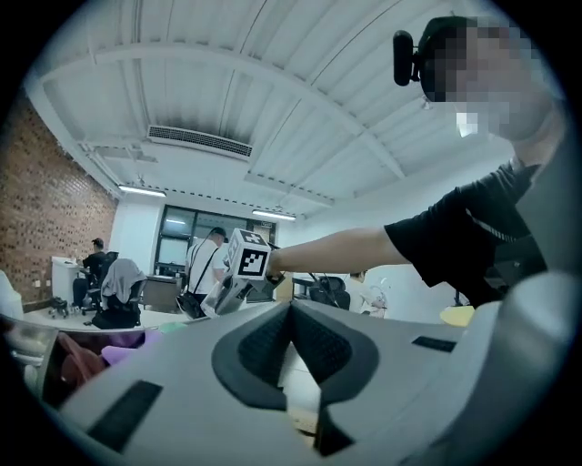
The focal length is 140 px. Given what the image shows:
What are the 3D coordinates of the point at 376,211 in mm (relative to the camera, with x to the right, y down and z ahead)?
(2197, -494, 3311)

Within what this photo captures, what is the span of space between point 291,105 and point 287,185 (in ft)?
7.481

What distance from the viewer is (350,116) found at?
5.472ft

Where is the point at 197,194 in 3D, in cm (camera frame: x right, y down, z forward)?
(-310.5, -115.8, 382.2)

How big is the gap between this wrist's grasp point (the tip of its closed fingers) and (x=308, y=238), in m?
5.367

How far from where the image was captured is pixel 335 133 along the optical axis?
2.137 meters

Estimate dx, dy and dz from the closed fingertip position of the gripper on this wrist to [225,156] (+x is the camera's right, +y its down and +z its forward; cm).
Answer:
(-124.6, -140.1, 205.8)

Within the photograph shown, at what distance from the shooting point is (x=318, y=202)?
168.05 inches

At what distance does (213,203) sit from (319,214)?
3939 millimetres

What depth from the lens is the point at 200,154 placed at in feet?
6.600

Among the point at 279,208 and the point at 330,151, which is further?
the point at 279,208

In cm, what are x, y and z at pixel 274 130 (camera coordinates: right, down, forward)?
(-35.8, -178.6, 213.0)

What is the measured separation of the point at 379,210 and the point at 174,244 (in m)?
6.396

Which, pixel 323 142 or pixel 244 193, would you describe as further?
pixel 244 193

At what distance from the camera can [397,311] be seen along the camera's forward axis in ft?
7.886

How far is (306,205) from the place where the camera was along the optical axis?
4829mm

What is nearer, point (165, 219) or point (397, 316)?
point (397, 316)

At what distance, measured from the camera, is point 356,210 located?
387.2 cm

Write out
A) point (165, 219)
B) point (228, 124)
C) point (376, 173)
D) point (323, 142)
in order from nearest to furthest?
point (228, 124), point (323, 142), point (376, 173), point (165, 219)

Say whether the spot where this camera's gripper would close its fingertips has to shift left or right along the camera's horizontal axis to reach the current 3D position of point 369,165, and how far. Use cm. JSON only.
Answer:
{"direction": "right", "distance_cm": 174.6}

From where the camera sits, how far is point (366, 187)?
3.633 m

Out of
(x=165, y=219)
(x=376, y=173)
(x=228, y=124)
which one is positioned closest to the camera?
(x=228, y=124)

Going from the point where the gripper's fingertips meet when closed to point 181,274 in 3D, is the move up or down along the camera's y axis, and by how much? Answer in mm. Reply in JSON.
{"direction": "down", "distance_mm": 1431}

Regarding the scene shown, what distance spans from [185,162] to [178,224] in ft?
8.971

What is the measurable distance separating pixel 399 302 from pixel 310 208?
4014 mm

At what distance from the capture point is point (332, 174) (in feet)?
10.693

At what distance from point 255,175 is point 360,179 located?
9.160ft
